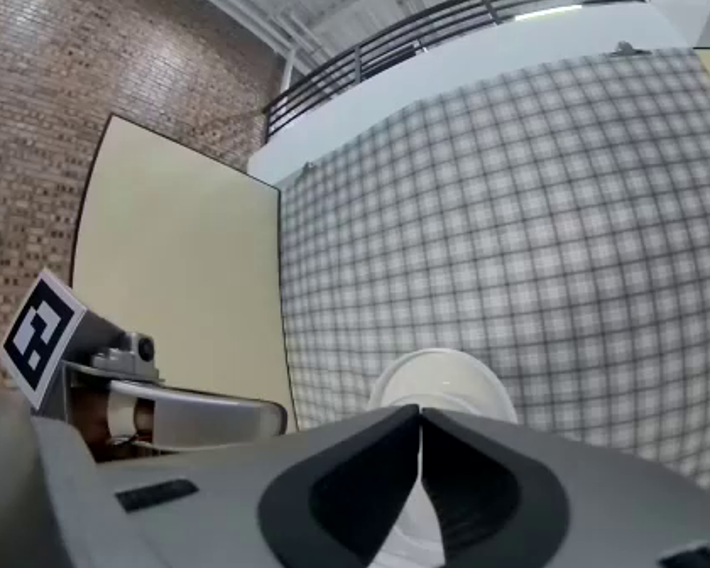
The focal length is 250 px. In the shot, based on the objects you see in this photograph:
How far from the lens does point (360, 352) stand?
919 mm

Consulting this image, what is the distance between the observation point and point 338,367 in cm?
100.4

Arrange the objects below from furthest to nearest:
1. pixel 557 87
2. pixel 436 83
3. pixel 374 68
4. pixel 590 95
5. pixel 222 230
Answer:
pixel 374 68
pixel 436 83
pixel 222 230
pixel 557 87
pixel 590 95

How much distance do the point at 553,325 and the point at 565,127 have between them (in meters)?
0.57

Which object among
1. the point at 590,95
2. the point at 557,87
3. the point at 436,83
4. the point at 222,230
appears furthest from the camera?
the point at 436,83

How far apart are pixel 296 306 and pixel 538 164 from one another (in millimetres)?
1125

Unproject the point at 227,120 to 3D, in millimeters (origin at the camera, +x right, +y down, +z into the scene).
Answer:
(-1597, -1890, 2706)

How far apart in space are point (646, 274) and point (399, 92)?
1847mm

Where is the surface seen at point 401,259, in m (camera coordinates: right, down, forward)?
(0.148, -0.080, 0.810)

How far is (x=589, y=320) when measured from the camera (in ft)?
1.50

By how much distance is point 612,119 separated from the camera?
405mm

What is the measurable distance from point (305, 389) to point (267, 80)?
4122 millimetres

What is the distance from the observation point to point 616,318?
0.42 meters

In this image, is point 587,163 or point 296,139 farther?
point 296,139

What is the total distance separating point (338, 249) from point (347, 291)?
177 millimetres

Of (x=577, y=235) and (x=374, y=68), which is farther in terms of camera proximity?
(x=374, y=68)

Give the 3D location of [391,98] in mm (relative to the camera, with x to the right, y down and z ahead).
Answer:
(204, -1336, 1594)

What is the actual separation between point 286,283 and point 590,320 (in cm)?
125.5

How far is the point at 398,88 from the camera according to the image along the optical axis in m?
1.56

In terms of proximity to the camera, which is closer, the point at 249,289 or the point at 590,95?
the point at 590,95

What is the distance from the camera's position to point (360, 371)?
36.12 inches

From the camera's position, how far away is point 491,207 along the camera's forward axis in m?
0.63

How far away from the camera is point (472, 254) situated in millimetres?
654
